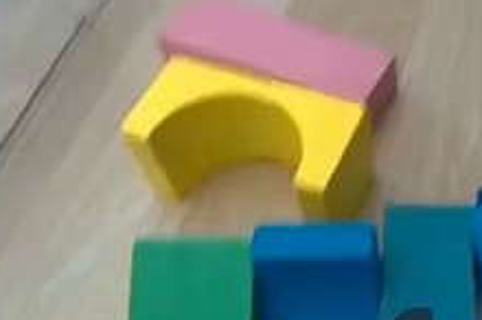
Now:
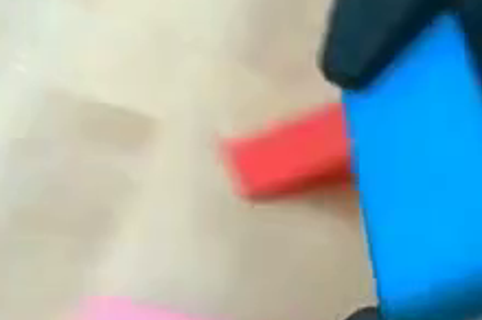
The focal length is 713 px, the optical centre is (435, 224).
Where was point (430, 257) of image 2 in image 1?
moved
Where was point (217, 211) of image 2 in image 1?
out of view
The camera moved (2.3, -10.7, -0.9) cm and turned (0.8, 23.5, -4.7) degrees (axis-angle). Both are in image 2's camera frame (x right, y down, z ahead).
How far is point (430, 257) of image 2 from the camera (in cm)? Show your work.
Same point in image 1: it moved, so can't triangulate
Estimated depth ≈ 9.8 cm
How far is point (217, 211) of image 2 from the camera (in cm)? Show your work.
Same point in image 1: out of view, so can't triangulate
Estimated depth ≈ 27.9 cm
